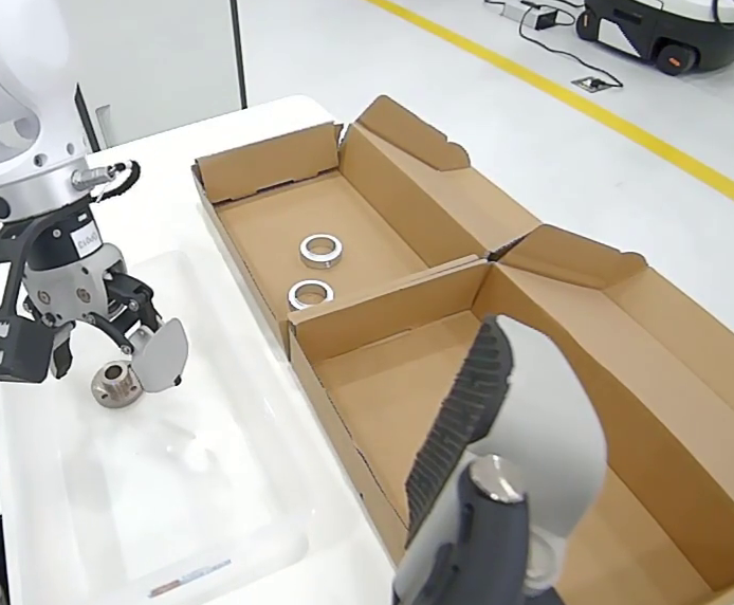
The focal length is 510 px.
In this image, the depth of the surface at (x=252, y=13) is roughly 306.1 centimetres.
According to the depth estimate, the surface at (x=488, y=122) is 222.7 centimetres from the camera.
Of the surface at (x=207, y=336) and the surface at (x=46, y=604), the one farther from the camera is the surface at (x=207, y=336).
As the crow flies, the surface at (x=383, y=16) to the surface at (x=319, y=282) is 285.9 centimetres.
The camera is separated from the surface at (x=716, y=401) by 55.9 centimetres.
